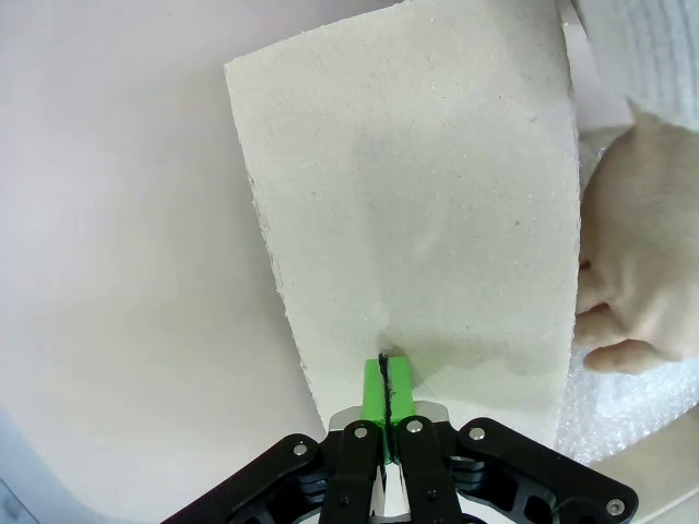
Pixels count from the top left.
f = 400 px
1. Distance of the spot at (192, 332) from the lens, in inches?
around 9.6 in
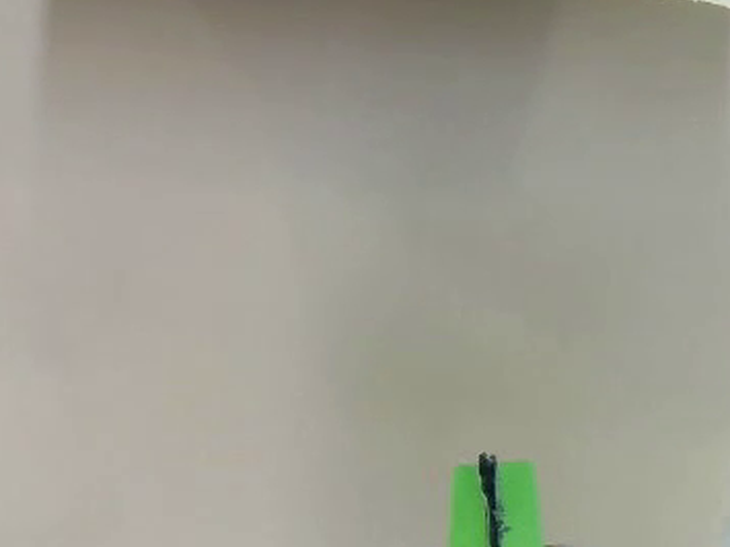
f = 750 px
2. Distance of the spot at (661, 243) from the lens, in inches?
around 14.6 in
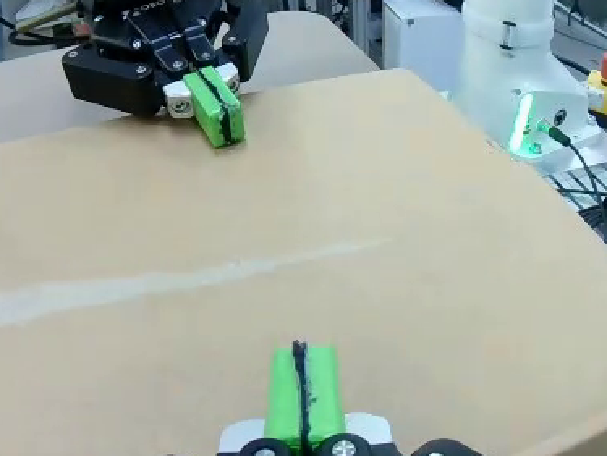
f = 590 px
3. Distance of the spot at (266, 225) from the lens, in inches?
around 9.1 in
